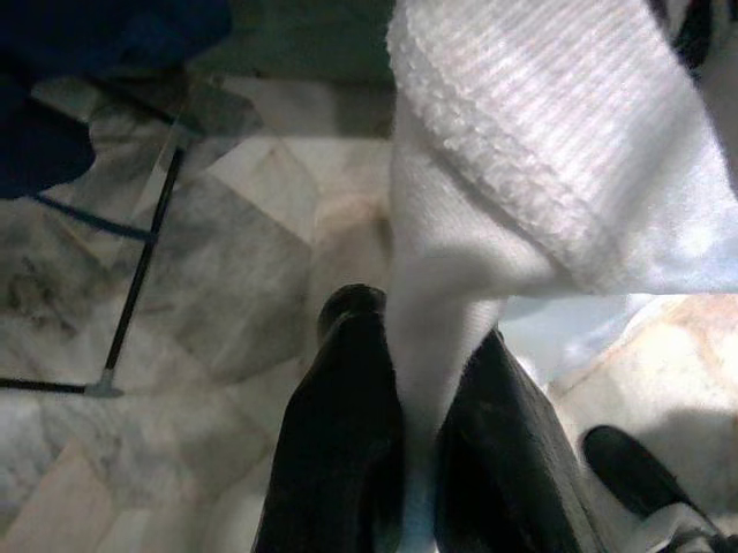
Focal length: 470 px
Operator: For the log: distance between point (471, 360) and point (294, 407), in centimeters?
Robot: approx. 2.4cm
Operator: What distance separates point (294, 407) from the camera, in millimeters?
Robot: approx. 60mm
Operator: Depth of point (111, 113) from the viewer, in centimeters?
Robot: approx. 101.1cm
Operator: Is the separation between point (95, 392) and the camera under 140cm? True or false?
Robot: true
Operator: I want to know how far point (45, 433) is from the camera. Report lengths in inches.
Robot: approx. 35.5in
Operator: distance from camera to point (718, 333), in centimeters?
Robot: approx. 56.6cm
